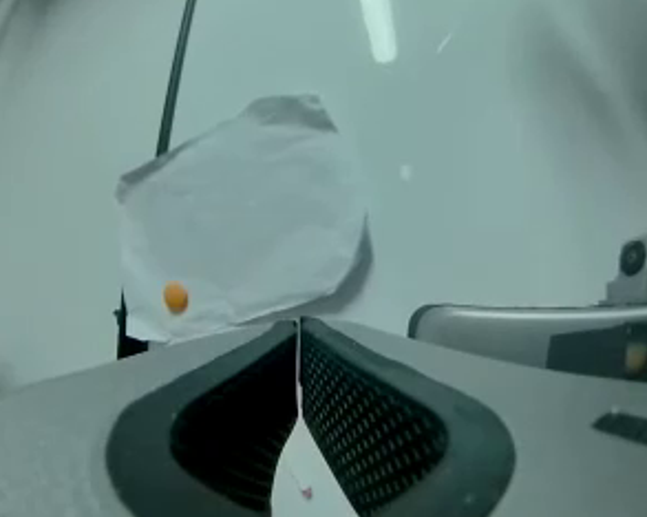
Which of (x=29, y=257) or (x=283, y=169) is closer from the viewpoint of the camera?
(x=283, y=169)

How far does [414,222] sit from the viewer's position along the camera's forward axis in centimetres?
29.3

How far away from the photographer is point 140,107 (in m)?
0.836

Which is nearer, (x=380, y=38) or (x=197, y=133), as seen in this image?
(x=380, y=38)

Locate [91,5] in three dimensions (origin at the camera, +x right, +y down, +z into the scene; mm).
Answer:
(-1072, -1101, 1003)

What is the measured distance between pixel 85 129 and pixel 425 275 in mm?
1170

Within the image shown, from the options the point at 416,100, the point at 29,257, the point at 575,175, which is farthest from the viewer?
the point at 29,257

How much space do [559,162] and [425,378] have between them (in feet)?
0.893

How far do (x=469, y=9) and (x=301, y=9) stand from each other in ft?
0.669

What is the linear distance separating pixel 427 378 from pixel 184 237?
32.3cm

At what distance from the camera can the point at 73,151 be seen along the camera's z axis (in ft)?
2.994

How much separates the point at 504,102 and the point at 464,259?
0.150 m

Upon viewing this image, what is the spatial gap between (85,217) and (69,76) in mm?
683

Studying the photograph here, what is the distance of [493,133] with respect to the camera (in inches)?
10.82

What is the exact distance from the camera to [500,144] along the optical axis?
27.3 centimetres

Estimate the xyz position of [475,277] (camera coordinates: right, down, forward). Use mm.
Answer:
(126, 19, 277)

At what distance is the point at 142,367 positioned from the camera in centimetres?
8.4

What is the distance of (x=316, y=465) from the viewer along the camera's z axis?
0.300 m

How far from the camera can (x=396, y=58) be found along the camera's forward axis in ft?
0.989

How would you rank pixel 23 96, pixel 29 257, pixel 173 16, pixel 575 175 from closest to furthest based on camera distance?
pixel 575 175
pixel 173 16
pixel 29 257
pixel 23 96

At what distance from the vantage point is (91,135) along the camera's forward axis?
2.927ft

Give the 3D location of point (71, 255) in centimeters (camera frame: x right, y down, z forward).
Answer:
(-76.7, 3.3, 88.3)

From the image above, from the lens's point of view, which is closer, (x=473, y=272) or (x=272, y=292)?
(x=473, y=272)
